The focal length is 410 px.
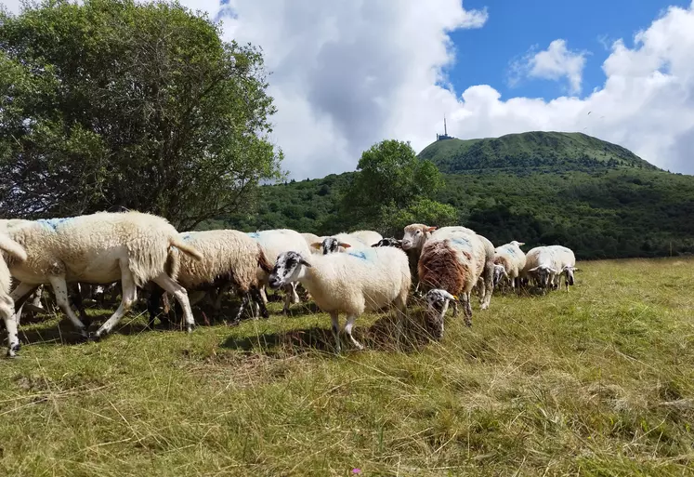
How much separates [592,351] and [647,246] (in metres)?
44.5

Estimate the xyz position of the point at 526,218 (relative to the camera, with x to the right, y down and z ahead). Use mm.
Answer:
(23242, -2529, 53125)

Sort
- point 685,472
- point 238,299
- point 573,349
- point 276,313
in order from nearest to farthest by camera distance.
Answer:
point 685,472, point 573,349, point 276,313, point 238,299

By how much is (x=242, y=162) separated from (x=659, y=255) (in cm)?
3889

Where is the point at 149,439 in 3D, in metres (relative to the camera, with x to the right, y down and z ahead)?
(-1.68, 1.70, 3.47)

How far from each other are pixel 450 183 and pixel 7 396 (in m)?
75.9

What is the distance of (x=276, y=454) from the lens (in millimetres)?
3143

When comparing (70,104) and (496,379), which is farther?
(70,104)

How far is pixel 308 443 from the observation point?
3225mm

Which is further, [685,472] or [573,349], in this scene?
[573,349]

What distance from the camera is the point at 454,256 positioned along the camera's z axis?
25.3 feet

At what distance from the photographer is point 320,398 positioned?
4.04 meters

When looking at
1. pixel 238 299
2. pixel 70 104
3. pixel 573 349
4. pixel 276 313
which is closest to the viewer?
pixel 573 349

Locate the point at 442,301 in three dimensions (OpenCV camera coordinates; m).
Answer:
(1.54, 1.01, 6.58)

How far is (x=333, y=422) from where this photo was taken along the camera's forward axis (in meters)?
3.62

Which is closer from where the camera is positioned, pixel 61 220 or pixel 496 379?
pixel 496 379

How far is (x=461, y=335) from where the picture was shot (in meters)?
6.14

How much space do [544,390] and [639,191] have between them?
7810 cm

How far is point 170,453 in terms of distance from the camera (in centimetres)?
324

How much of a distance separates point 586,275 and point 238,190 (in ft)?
50.9

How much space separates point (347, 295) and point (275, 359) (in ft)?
5.02

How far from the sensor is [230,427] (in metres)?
3.59

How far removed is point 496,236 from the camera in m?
47.8
